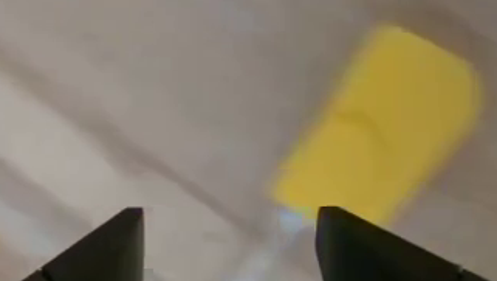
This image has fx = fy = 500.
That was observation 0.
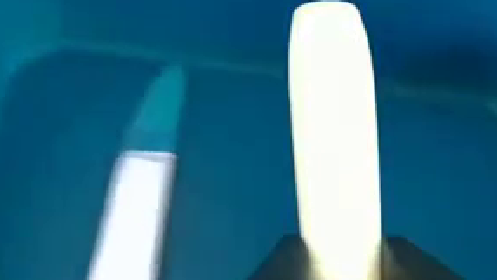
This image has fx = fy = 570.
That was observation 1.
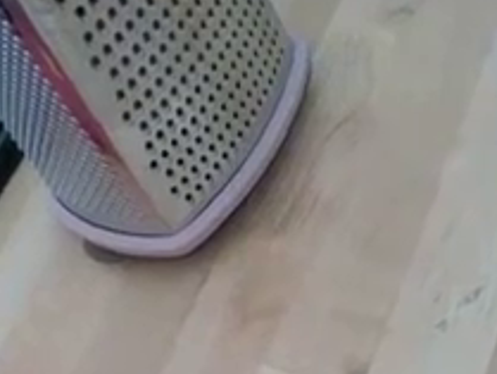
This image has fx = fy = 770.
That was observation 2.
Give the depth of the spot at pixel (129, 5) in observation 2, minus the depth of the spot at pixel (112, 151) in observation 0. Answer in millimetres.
150
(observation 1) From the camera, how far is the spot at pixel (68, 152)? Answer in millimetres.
168
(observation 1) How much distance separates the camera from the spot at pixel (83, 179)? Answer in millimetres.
165
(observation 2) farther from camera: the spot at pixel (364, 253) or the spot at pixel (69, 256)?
spot at pixel (69, 256)
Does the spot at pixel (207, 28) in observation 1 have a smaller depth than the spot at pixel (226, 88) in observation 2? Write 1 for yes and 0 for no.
1
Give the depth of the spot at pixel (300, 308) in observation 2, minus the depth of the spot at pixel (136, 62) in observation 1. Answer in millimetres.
176
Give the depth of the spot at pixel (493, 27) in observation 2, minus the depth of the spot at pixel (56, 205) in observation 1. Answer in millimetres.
267
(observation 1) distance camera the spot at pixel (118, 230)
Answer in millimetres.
159
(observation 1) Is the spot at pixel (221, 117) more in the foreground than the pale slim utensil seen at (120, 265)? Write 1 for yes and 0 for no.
0
